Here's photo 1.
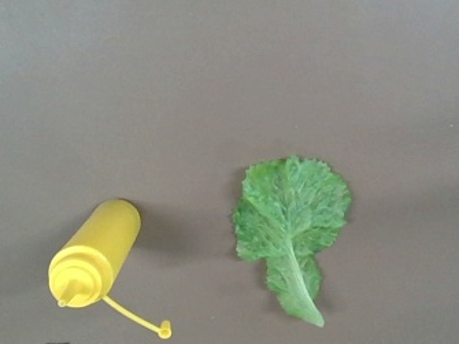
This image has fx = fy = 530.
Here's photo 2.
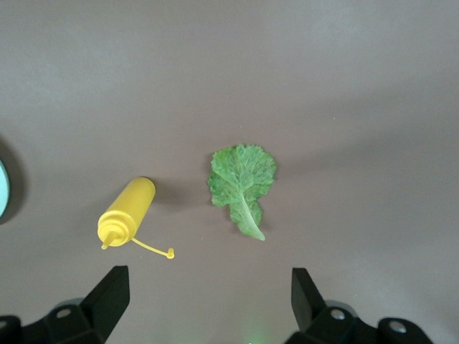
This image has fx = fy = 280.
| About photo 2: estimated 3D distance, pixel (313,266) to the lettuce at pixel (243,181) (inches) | 9.6 |
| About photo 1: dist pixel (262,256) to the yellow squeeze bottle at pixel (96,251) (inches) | 7.5 |
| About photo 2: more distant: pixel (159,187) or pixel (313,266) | pixel (313,266) |
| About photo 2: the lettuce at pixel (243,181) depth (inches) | 18.3 |
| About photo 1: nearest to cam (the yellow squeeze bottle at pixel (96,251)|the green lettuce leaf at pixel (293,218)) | yellow squeeze bottle |
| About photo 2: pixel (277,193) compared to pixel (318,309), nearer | pixel (318,309) |
